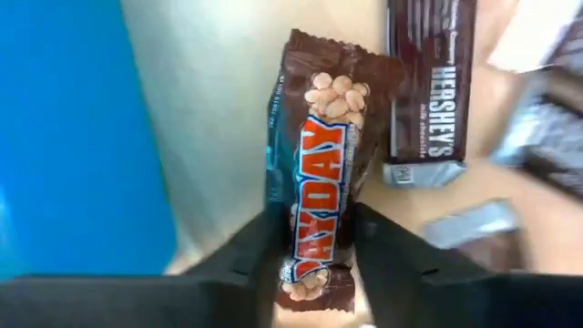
Operator: If I'm looking through this camera, how far away is the point at (325, 196) in centimetres? Answer in JSON.
Robot: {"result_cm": 8.7}
Operator: What's the depth to the PayDay bar located at (321, 178) in centimetres? Answer in JSON.
Robot: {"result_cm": 8.5}
Operator: For this image, determine the depth of the point at (274, 27). Measure in centimetres. Answer in JSON.
Robot: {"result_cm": 10.6}
Operator: Need the farther of the point at (491, 268) and the point at (103, 45) from the camera. Answer in JSON.
Robot: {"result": "point at (491, 268)"}
